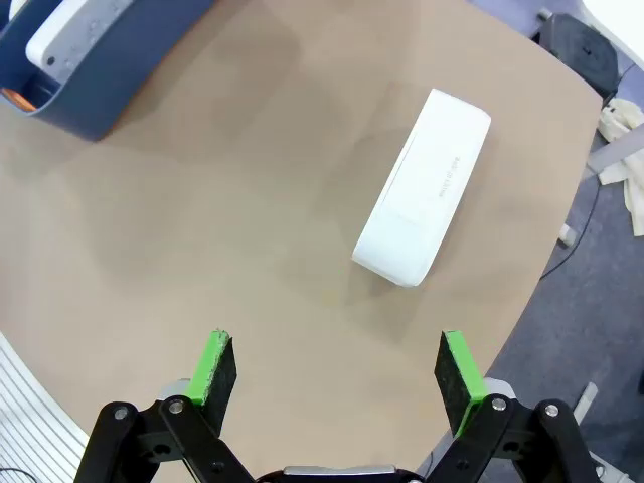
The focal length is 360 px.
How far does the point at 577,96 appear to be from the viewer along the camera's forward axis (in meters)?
0.299

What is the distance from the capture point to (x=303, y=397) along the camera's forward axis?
27.9 cm

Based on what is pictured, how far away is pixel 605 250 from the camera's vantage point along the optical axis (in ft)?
3.627

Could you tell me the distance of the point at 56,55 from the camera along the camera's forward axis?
0.265m

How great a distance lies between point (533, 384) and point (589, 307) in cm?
36.0

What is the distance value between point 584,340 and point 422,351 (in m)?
1.215

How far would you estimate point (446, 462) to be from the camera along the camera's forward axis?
0.237 feet

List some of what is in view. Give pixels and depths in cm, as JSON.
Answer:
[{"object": "desk", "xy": [253, 231], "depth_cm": 29.8}]

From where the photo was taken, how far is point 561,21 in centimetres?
82.3

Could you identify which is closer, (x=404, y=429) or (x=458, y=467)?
(x=458, y=467)

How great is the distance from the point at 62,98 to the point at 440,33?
14.14 inches

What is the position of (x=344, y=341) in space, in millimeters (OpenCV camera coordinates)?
(17, 74, 283)

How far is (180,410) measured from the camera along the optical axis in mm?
90

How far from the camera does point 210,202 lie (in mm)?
303

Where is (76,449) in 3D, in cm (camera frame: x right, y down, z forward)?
(-27.1, 22.1, 29.2)

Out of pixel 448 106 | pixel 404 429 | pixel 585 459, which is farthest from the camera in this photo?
pixel 404 429

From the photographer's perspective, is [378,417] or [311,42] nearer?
[378,417]

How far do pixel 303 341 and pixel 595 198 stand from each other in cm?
139.3
